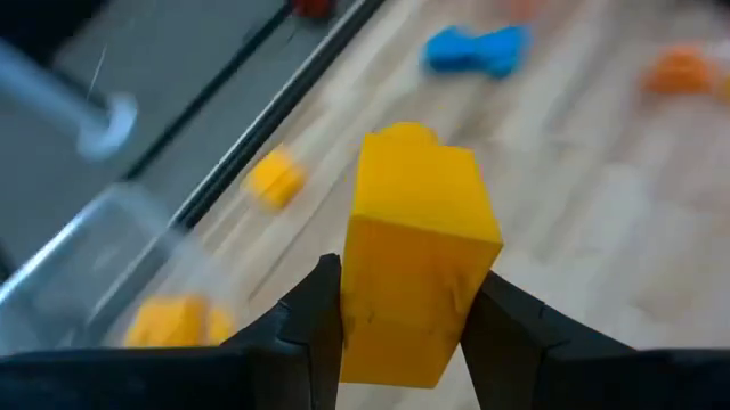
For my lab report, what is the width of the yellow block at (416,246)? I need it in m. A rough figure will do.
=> Around 0.03 metres across.
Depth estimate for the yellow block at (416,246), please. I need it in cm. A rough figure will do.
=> Somewhere near 8 centimetres.
